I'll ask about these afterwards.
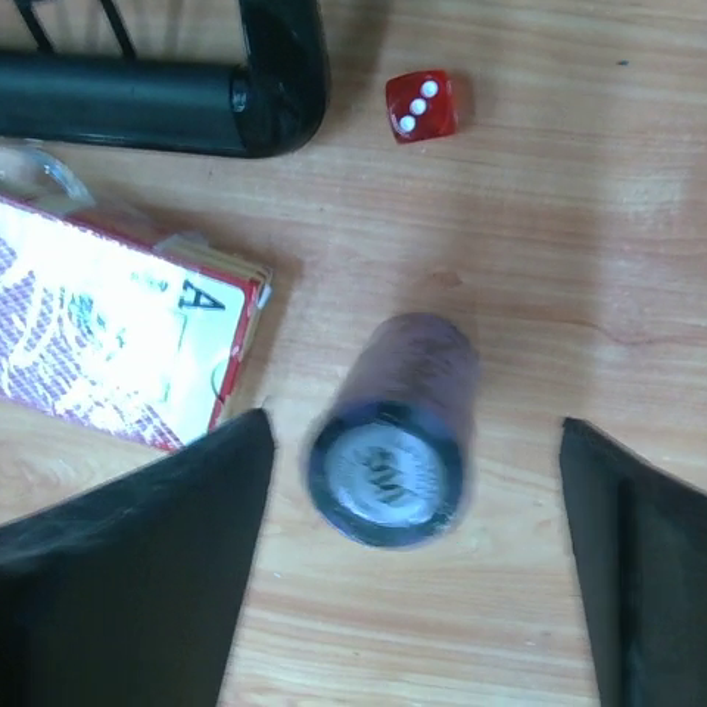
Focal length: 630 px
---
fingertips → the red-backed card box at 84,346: 11.1 cm
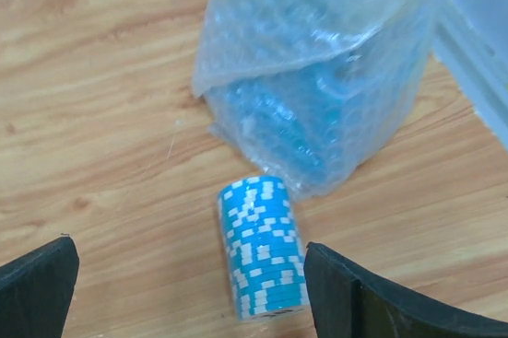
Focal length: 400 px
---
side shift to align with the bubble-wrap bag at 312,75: right 5.4 cm
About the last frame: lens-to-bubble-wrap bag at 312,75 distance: 17.9 cm
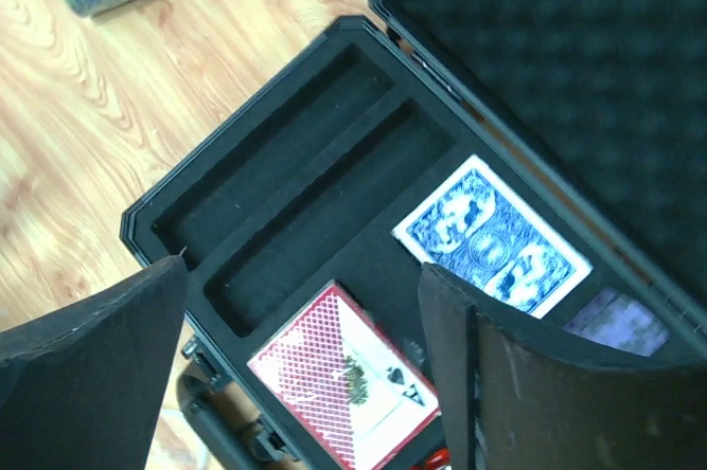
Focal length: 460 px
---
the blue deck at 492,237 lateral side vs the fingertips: right
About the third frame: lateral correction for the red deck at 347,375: right
